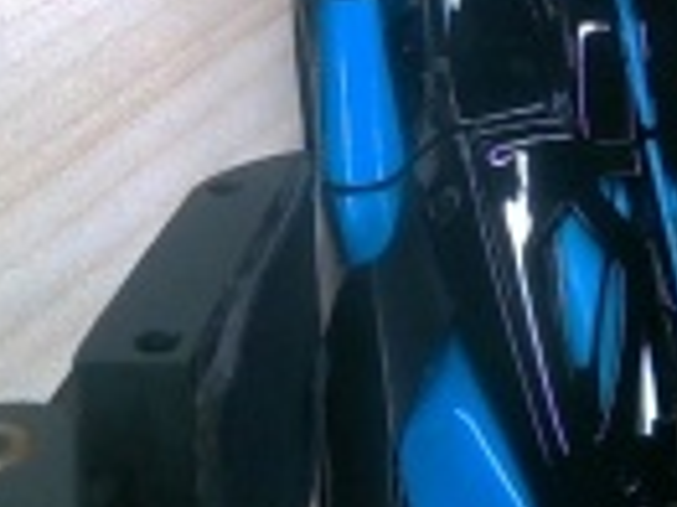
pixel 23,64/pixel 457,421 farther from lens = pixel 23,64
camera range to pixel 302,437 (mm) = 90
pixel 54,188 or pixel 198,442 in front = pixel 198,442
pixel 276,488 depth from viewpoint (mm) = 83
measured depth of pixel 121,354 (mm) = 72
